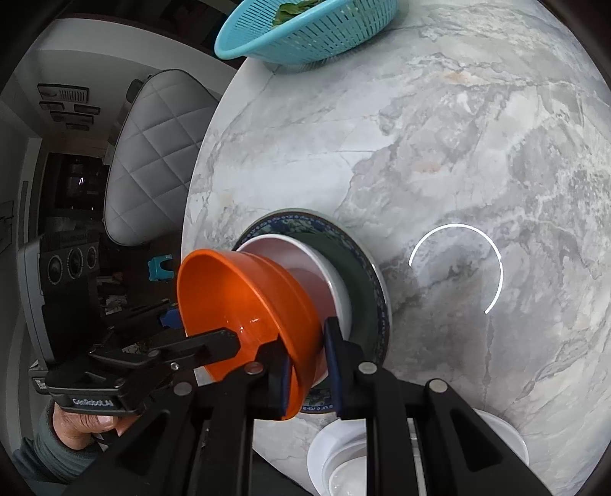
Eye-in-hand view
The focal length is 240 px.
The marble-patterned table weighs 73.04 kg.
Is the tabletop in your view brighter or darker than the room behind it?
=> Brighter
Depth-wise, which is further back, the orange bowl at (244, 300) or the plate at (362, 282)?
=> The orange bowl
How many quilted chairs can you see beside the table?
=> One
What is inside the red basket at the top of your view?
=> The basket is teal, not red; it holds something green and leafy.
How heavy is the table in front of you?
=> 73.04 kg
